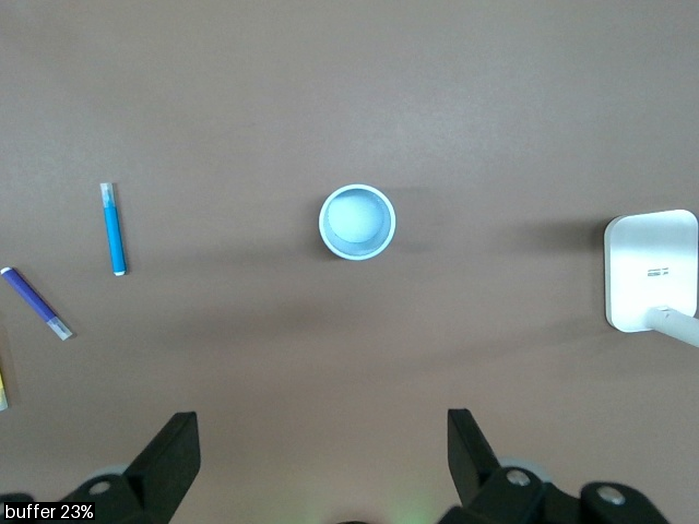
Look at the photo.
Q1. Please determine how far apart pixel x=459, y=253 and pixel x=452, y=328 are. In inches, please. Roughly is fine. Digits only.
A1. 4

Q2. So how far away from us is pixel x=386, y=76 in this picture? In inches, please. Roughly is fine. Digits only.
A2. 22

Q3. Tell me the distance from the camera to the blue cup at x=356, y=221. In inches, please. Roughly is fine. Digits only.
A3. 23

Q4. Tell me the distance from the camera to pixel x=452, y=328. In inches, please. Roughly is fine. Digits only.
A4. 24

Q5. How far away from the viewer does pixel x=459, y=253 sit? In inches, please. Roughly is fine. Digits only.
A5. 24

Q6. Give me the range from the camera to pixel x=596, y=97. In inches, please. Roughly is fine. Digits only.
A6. 22

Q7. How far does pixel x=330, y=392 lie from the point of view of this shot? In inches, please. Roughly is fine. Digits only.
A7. 25

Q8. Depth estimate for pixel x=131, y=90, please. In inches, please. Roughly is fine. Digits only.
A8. 22

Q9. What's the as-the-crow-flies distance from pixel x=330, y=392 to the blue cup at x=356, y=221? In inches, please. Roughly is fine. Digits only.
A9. 10

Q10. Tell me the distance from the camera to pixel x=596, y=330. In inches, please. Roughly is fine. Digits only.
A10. 24

